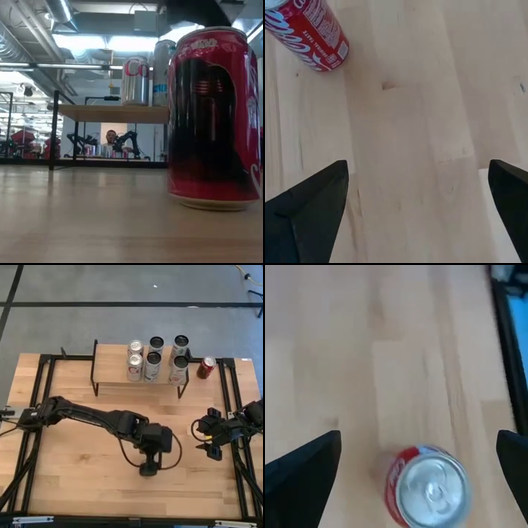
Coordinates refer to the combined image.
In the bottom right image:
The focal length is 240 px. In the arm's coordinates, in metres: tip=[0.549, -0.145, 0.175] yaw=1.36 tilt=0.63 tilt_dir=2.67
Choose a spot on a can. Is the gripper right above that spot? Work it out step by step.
Can: at (431, 490)
Spot straight below the gripper: (376, 453)
Offset right in the image ≈ 0.028 m
Offset up in the image ≈ -0.029 m
Image right, in the arm's axes = (cos(yaw), sin(yaw)) = (cos(1.36), sin(1.36)) = (0.209, 0.978)
Image up, in the arm's axes = (-sin(yaw), cos(yaw)) = (-0.978, 0.209)
Move = offset right × image right + offset up × image up = 0.028 × (0.209, 0.978) + (-0.029) × (-0.978, 0.209) = (0.034, 0.021) m
Target = tip + move = (0.549, -0.145) + (0.034, 0.021) = (0.583, -0.124) m
Length of the move = √(0.034² + 0.021²) = 0.040 m
Lined up (within 0.02 m)? 0.040 ≥ 0.02, so no
